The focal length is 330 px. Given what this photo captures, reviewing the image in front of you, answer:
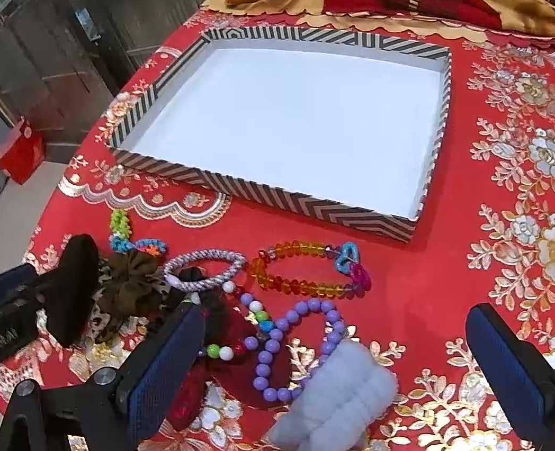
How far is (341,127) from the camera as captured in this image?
29.5cm

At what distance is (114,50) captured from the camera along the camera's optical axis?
3.399ft

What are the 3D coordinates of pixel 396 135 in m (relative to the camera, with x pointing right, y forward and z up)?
(0.108, 0.277, 0.083)

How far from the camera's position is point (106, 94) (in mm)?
1163

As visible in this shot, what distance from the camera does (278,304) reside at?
23.4 cm

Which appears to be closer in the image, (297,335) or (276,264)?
(297,335)

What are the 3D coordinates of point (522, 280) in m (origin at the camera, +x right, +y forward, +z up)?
(0.182, 0.193, -0.044)

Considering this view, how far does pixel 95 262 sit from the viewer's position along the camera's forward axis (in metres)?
0.269

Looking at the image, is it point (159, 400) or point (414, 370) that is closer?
point (159, 400)

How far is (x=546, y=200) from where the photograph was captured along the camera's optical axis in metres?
0.214

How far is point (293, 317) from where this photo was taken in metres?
0.220

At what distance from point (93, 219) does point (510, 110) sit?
47.1cm

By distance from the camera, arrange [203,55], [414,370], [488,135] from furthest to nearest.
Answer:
[203,55]
[488,135]
[414,370]

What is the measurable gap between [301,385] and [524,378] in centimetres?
16.3

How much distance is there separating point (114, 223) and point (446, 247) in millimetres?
302

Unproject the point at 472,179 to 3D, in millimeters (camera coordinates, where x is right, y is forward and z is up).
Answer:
(167, 243, 40)

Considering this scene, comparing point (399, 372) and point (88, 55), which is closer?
point (399, 372)

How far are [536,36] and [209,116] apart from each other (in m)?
0.484

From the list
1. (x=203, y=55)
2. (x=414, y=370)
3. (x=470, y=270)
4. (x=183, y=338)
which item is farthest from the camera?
(x=203, y=55)

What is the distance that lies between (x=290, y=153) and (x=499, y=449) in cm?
29.7

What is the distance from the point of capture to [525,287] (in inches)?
7.48

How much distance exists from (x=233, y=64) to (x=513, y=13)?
42.3 centimetres

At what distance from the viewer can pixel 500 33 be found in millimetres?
329
